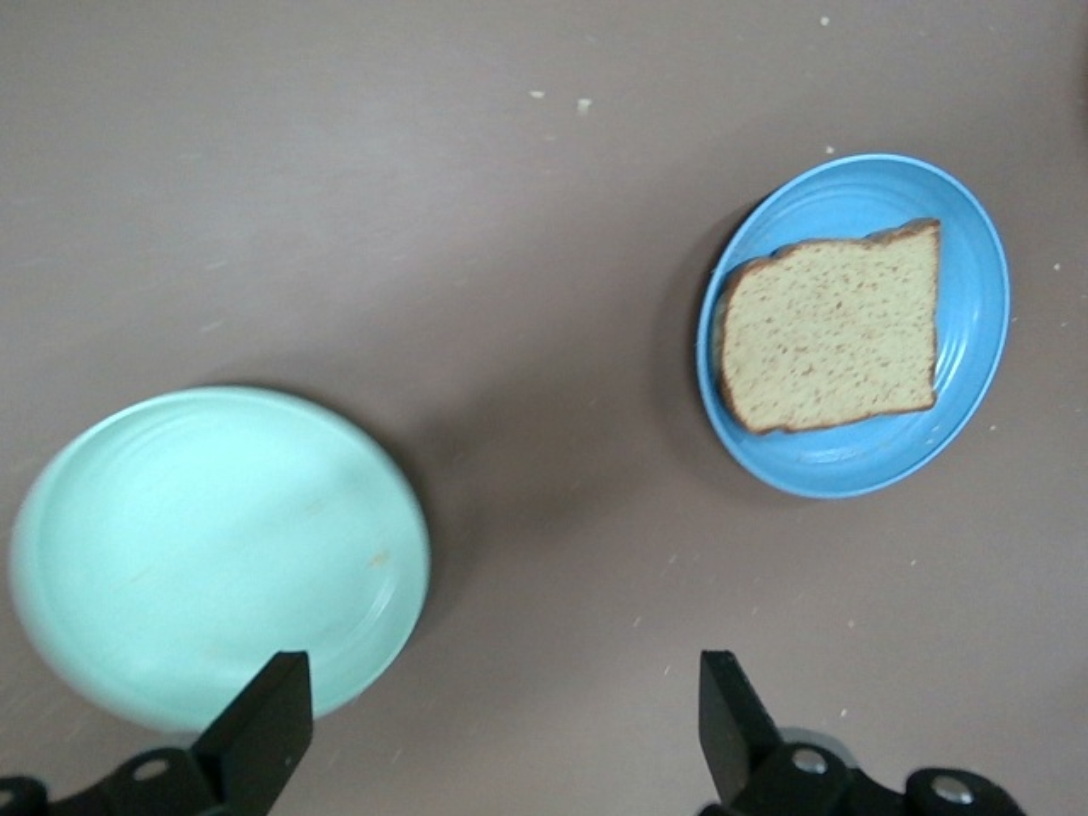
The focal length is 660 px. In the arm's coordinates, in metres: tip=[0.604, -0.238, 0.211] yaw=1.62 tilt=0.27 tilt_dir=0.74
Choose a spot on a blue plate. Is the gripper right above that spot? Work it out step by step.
Blue plate: at (852, 196)
Spot straight below the gripper: (462, 416)
Gap right in the picture ≈ 0.228 m
Gap up in the picture ≈ 0.115 m
Picture right, in the arm's axes = (cos(yaw), sin(yaw)) = (cos(1.62), sin(1.62)) = (-0.049, 0.999)
Picture up, in the arm's axes = (-sin(yaw), cos(yaw)) = (-0.999, -0.049)
Move = gap right × picture right + gap up × picture up = 0.228 × (-0.049, 0.999) + 0.115 × (-0.999, -0.049) = (-0.126, 0.222) m
Target = tip + move = (0.604, -0.238) + (-0.126, 0.222) = (0.478, -0.016) m
Length of the move = √((-0.126)² + 0.222²) = 0.255 m
Lined up (within 0.02 m)? 0.255 ≥ 0.02, so no
